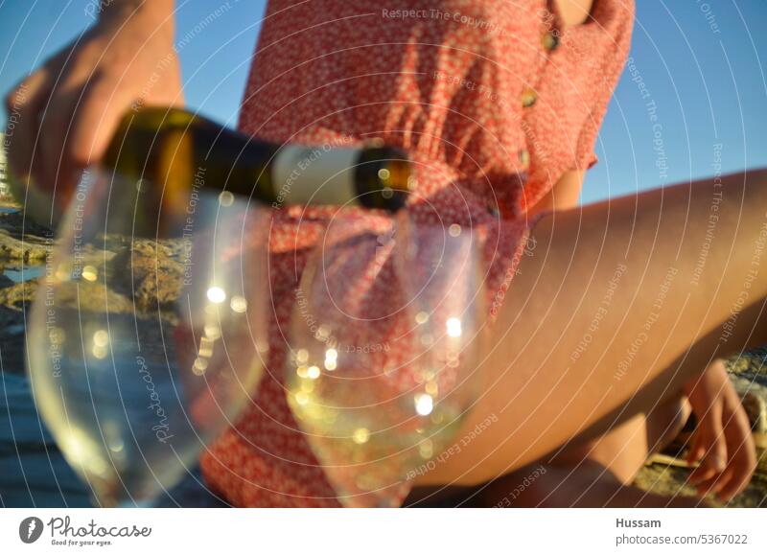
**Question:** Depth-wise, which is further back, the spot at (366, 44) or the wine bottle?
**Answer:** the spot at (366, 44)

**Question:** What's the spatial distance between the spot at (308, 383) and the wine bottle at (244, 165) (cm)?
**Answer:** approximately 14.0 cm

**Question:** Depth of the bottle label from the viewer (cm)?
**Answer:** approximately 55.5 cm

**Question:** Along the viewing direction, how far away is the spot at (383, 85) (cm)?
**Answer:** approximately 61.1 cm

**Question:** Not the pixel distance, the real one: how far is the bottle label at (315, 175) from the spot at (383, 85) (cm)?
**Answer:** approximately 9.3 cm

